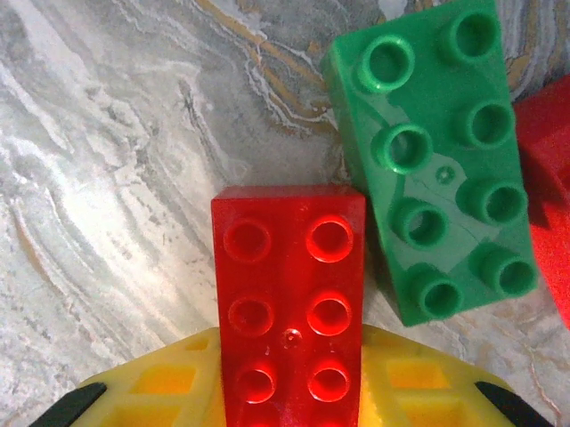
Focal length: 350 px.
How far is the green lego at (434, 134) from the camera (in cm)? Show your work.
Actual span ~ 6.1 cm
Opposite edges: (403, 17), (480, 305)
Span in pixels = sqrt((480 - 403)**2 + (305 - 17)**2) = 298 px
Distance = focal length * actual span / span in pixels = 350 * 6.1 / 298 = 7.2 cm
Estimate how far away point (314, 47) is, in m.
0.083
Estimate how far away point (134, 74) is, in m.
0.083
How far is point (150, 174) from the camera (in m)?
0.088
